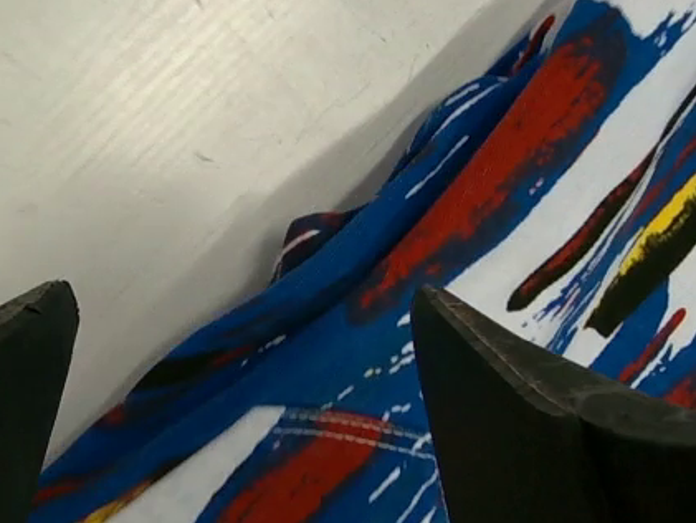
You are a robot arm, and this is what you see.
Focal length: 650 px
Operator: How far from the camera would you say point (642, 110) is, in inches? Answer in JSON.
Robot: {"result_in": 9.8}
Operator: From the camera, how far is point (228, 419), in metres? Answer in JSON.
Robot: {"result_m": 0.213}
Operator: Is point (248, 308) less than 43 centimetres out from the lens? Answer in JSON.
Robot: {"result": true}
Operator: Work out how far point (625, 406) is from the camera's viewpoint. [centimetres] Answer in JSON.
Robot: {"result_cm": 8.5}
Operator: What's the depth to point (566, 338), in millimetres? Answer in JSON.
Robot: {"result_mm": 267}
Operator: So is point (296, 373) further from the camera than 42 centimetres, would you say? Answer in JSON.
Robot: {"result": false}
